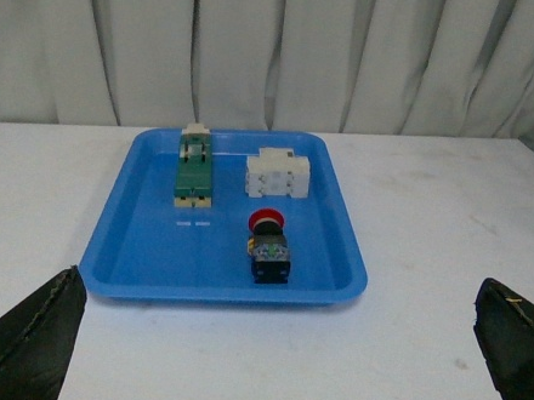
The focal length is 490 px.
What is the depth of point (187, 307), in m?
0.44
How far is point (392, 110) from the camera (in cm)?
72.9
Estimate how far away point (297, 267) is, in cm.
48.8
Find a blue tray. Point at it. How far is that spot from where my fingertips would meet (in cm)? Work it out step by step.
Where the fingertips would meet: at (271, 274), depth ≈ 10.2 cm
Blue tray: at (157, 261), depth ≈ 49.5 cm
Forward = object depth - fingertip depth = 49.5 - 10.2 = 39.3 cm
Right of the fingertips ≈ -8.2 cm
Down from the fingertips ≈ 7.0 cm
Straight-line distance = sqrt(forward^2 + right^2 + down^2) = sqrt(39.3^2 + (-8.2)^2 + 7.0^2) = 40.8 cm
